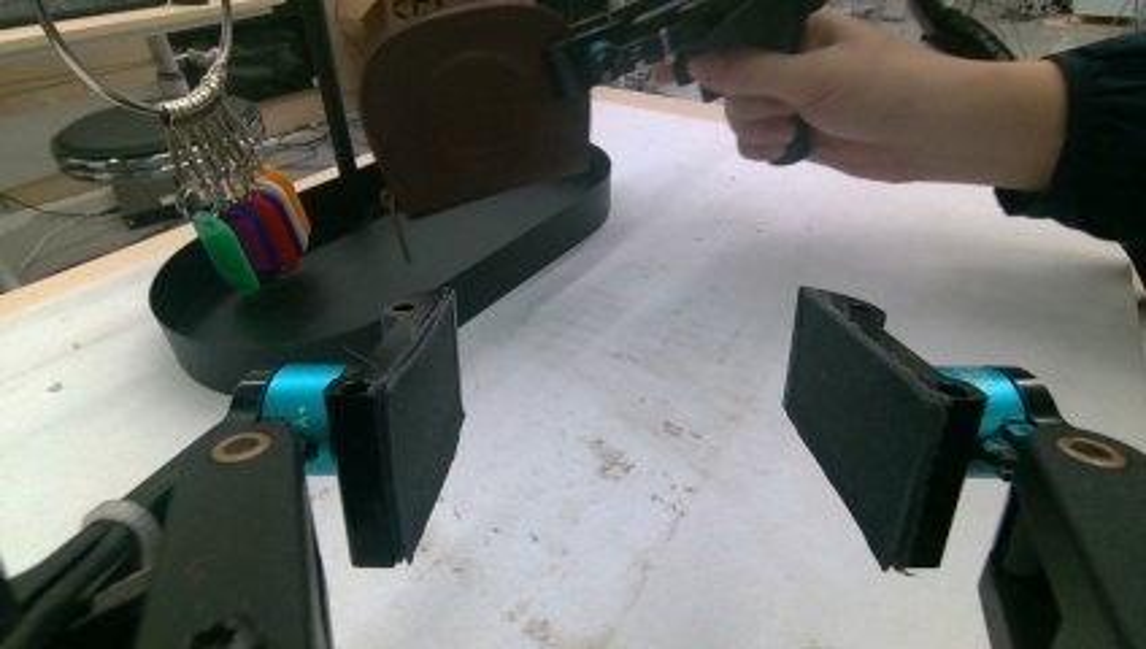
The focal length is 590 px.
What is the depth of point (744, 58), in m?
0.278
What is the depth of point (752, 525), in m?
0.206
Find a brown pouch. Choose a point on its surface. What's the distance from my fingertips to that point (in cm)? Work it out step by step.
Where the fingertips would meet: at (623, 363), depth ~ 11.4 cm
Brown pouch: at (471, 123), depth ~ 27.2 cm
Ahead = object depth - fingertip depth = 27.2 - 11.4 = 15.8 cm
Right of the fingertips ~ -5.7 cm
Down from the fingertips ~ -10.1 cm
Straight-line distance = sqrt(ahead**2 + right**2 + down**2) = sqrt(15.8**2 + (-5.7)**2 + (-10.1)**2) = 19.6 cm
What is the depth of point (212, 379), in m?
0.263
